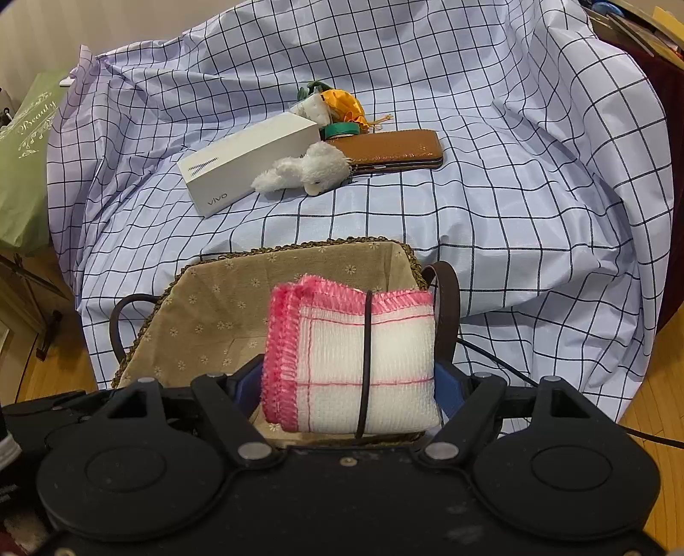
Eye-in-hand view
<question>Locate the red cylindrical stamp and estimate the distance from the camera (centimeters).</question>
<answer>Not visible</answer>
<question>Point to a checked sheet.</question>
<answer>(513,213)</answer>
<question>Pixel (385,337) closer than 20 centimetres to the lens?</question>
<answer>Yes</answer>
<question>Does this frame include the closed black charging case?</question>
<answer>No</answer>
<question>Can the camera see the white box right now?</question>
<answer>Yes</answer>
